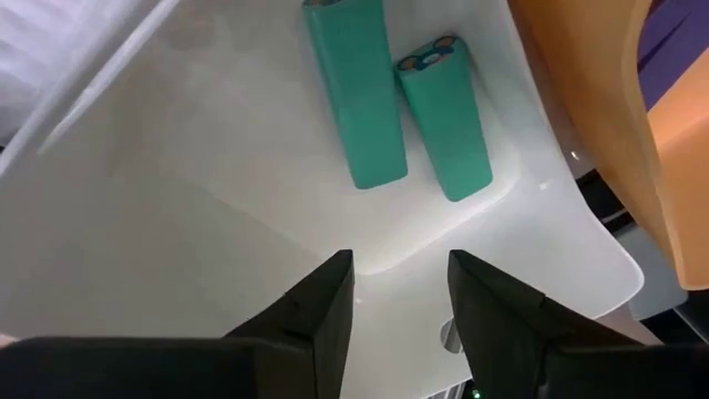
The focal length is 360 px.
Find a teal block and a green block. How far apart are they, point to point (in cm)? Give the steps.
Teal block: pixel (346, 21), depth ≈ 12.0 cm
Green block: pixel (434, 70), depth ≈ 13.6 cm
Difference across the image ≈ 3.5 cm
Depth difference = 13.6 − 12.0 = 1.6 cm
Distance = √(difference across the image² + depth difference²) = √(3.5² + 1.6²) = 3.8 cm
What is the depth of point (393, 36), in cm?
13.5
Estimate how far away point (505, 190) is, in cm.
20.4
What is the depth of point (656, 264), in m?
0.477
